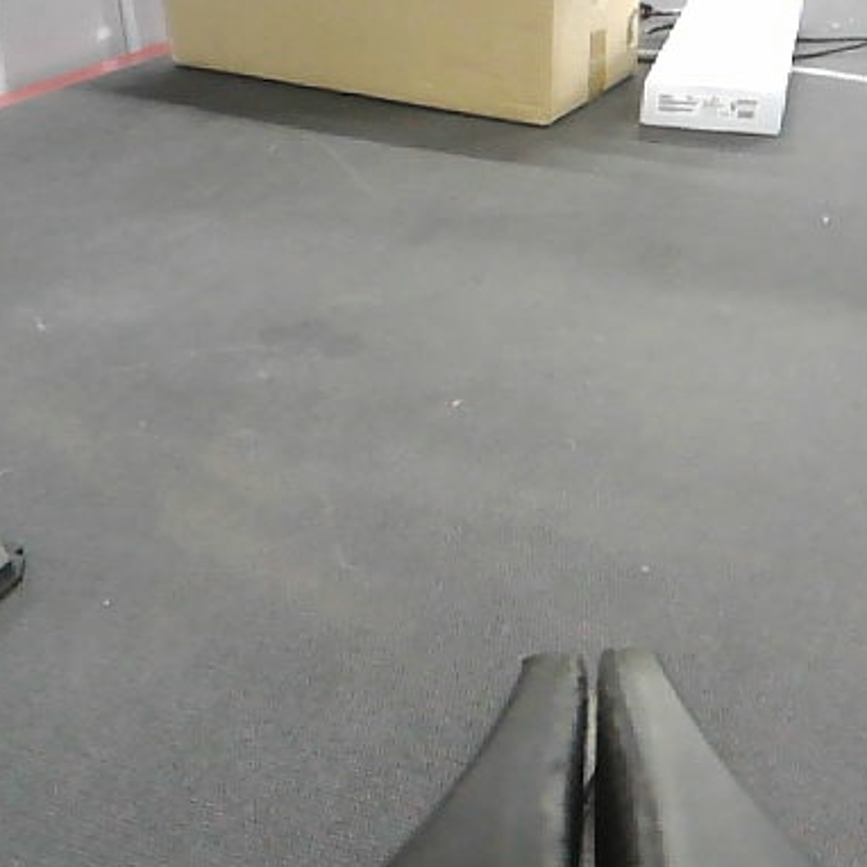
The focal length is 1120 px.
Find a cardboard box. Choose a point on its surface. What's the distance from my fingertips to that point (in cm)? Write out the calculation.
Where the fingertips would meet: pixel (590, 732), depth ~ 12.0 cm
Cardboard box: pixel (486, 30), depth ~ 108.7 cm
Ahead = object depth - fingertip depth = 108.7 - 12.0 = 96.7 cm
Right of the fingertips ~ -9.9 cm
Down from the fingertips ~ -43.7 cm
Straight-line distance = sqrt(ahead**2 + right**2 + down**2) = sqrt(96.7**2 + (-9.9)**2 + (-43.7)**2) = 106.6 cm
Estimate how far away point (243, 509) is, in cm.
55.4
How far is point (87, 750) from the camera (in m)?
0.423
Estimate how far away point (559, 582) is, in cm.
51.6
